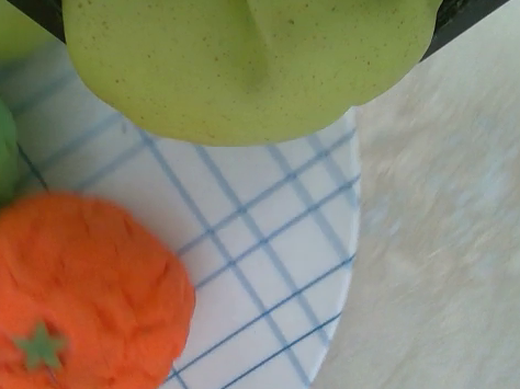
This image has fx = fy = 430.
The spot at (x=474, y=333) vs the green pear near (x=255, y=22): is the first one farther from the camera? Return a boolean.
true
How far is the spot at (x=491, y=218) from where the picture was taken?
14.9 centimetres
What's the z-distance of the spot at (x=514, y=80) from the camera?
14.8 centimetres
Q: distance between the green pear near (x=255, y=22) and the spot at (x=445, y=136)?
10.1 centimetres
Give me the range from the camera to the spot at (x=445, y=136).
14.8 centimetres
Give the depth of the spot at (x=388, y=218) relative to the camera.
14.8 centimetres
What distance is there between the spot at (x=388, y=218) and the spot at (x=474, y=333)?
5.0 centimetres
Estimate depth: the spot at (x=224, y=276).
14.1 centimetres
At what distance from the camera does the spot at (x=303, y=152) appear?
13.8 centimetres
